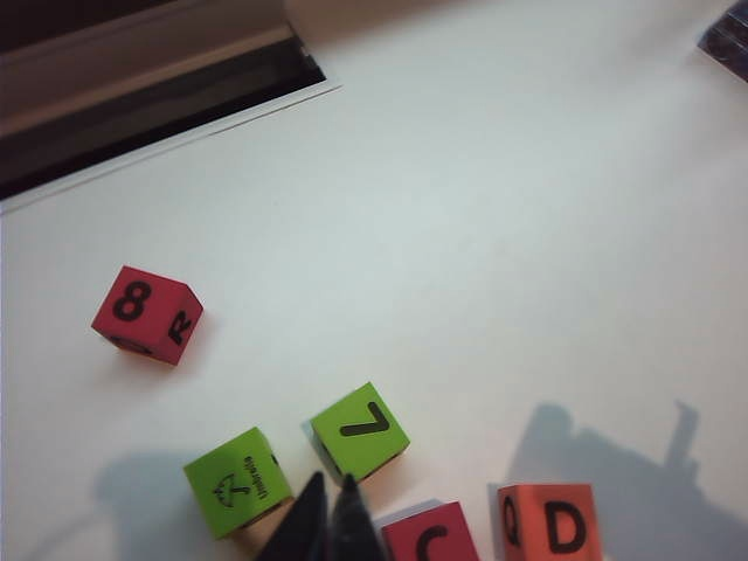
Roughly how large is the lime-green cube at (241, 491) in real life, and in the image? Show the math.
True size ≈ 5.1 cm
Endpoints: (218, 447), (256, 519)
Apparent size = √((256 - 218)² + (519 - 447)²) = 81 px
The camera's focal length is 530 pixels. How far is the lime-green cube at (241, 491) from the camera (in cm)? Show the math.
Distance = focal length · true size / apparent size = 530 · 5.1 / 81 = 33.4 cm
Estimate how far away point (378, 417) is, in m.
0.364
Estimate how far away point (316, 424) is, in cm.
36.0
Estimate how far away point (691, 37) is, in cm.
61.1
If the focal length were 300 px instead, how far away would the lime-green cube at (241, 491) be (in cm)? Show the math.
Distance = focal length · true size / apparent size = 300 · 5.1 / 81 = 18.9 cm
